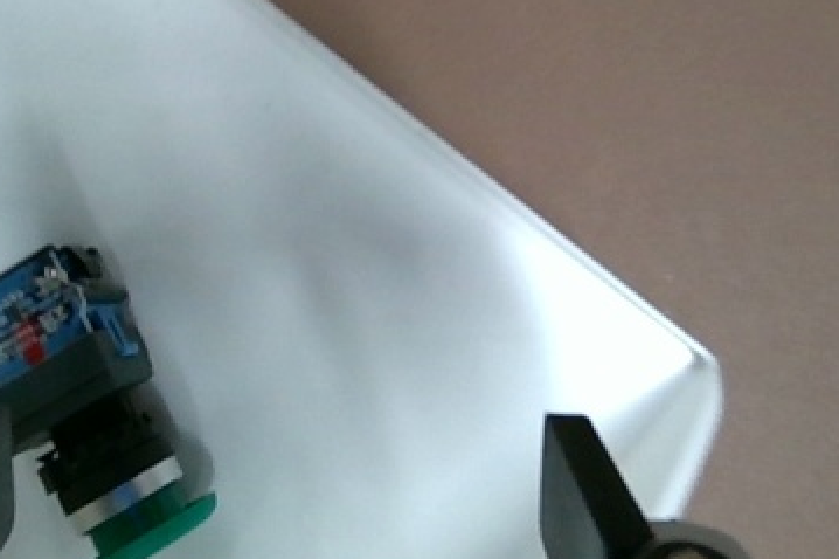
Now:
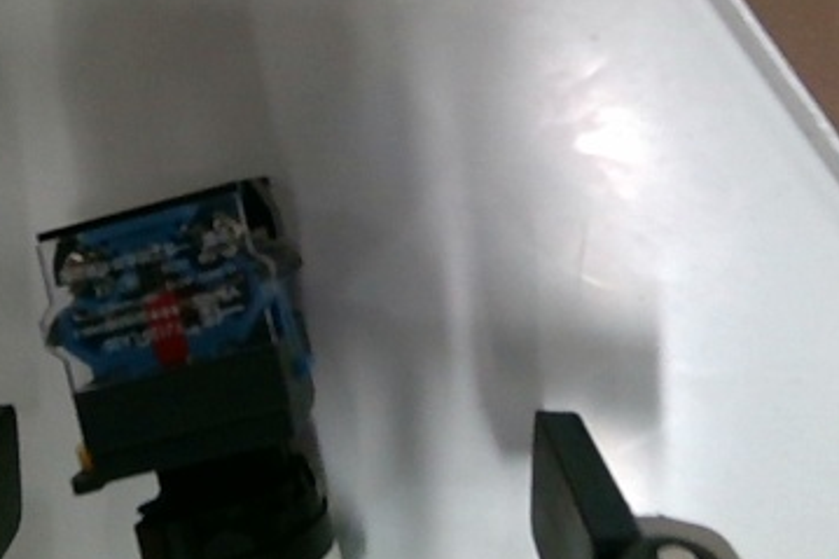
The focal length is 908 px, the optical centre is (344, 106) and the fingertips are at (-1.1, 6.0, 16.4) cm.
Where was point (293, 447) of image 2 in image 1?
[124, 397]
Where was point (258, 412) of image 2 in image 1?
[92, 376]
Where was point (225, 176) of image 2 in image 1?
[44, 242]
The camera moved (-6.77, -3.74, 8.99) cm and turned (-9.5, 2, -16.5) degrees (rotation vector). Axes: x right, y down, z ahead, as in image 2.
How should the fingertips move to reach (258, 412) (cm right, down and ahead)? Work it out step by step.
Match in image 1: (92, 376)
Lens distortion: small
With the camera's turn undone = (92, 376) rotated by (9.5, -2, 16.5) degrees = (21, 138)
Parallax in y = 138 - 412 = -274 px
Pixels from centre = 138 - 106 = 32 px
Depth = (focal length * move down - pixels from centre * move ahead) / parallax = (908 * (-3.74) - 32 * 8.99) / (-274) = (-3395.92 - 287.68) / (-274) = -3683.6 / (-274) = 13.4 cm
Right of the camera = (x - centre x) * depth / focal length = (258 - 344) * 13.4 / 908 = -1.3 cm
Down from the camera = (y - centre y) * depth / focal length = (412 - 106) * 13.4 / 908 = 4.5 cm
Offset = (right, down, depth) - fingertips = (-1.3, 4.5, 13.4) - (-1.1, 6.0, 16.4) = (-0.2, -1.5, -3.0) cm
Between the fingers? maybe
